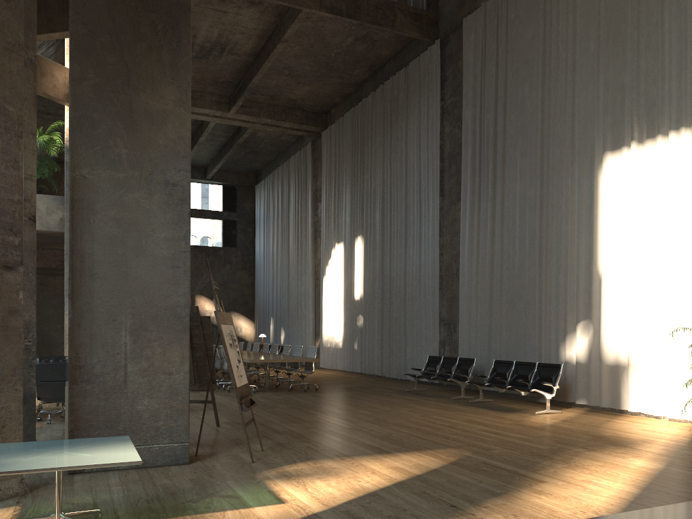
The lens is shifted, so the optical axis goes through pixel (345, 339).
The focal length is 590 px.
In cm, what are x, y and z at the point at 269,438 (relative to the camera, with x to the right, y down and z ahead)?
(-94, 123, 738)

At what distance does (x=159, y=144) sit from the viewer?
18.9ft

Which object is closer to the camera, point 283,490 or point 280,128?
point 283,490

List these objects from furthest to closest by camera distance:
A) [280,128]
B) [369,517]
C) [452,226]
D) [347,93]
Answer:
[280,128] > [347,93] > [452,226] > [369,517]

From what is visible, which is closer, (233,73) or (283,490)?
(283,490)

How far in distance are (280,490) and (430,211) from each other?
11.4 meters

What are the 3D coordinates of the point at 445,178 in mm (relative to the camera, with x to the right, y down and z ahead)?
(2473, -4024, 14836)

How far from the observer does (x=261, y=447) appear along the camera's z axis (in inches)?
259

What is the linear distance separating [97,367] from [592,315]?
8225mm

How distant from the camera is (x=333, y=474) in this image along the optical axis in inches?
219

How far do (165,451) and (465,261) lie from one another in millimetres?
9635

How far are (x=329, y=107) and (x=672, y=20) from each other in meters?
13.7

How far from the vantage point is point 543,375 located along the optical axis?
10.4 m

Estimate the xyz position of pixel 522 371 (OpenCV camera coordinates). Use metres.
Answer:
(3.24, 0.58, 10.90)

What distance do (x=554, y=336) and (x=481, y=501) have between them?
729cm

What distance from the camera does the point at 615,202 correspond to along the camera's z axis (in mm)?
9998

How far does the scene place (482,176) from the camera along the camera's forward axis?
13.2m

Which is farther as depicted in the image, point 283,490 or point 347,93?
point 347,93

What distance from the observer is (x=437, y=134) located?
48.9 ft

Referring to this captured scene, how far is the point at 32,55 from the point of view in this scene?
21.0 feet

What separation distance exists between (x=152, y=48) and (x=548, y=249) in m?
8.15

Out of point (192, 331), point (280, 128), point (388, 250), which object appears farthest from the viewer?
point (280, 128)

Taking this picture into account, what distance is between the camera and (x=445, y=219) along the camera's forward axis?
584 inches
